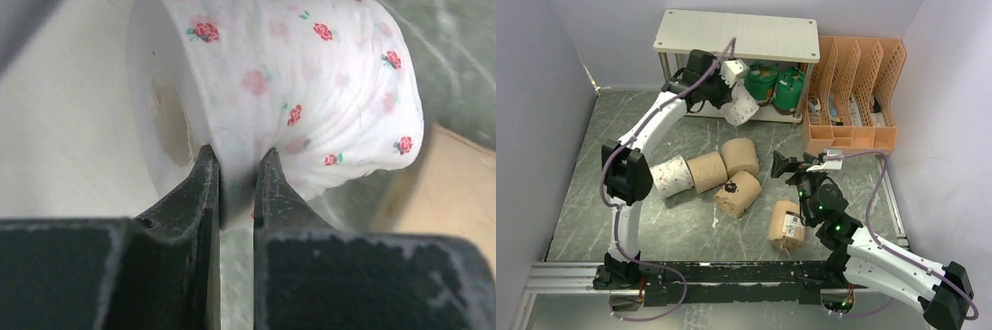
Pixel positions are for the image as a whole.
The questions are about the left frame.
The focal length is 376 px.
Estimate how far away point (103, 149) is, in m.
0.320
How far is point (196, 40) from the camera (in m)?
0.129
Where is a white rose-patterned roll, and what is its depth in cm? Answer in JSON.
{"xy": [310, 92], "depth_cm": 14.4}
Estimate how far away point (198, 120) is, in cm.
13.0
